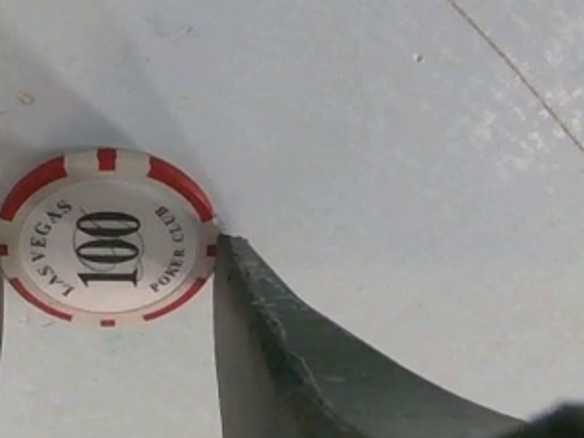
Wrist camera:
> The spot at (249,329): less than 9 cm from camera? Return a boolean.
False
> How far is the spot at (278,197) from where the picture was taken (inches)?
Approximately 5.8 in
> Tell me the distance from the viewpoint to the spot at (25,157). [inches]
Approximately 5.2 in
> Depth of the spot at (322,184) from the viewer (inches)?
Approximately 5.8 in
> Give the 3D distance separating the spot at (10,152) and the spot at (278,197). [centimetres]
Approximately 4.7 cm
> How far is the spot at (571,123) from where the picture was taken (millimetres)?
Approximately 148 mm
